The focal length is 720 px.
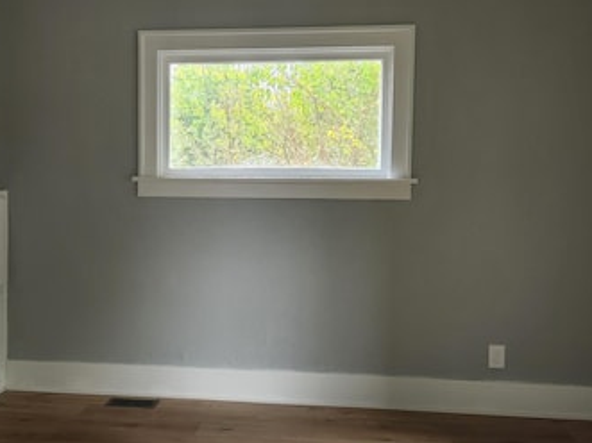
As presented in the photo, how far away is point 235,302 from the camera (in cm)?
394

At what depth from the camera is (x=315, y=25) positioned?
3810 mm

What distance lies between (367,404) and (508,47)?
2.00 metres

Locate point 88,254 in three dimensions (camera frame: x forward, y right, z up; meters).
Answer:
(3.97, -1.16, -0.19)

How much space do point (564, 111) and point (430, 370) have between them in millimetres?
1498

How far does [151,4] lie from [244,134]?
867 mm

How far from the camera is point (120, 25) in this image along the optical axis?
389 centimetres

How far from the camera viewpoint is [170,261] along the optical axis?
396 cm

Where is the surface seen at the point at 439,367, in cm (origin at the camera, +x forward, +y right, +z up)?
(391, 75, -77)

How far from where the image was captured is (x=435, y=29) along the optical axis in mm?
3787

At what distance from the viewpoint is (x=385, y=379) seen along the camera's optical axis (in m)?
3.92

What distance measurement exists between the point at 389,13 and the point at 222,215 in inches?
53.9

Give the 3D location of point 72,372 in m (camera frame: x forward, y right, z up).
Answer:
(4.02, -1.27, -0.86)

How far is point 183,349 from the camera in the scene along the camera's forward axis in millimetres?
3989

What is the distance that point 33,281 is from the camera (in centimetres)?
400

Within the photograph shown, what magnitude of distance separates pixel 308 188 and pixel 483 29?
1199mm

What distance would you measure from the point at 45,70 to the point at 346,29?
65.3 inches

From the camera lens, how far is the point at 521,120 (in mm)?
3783
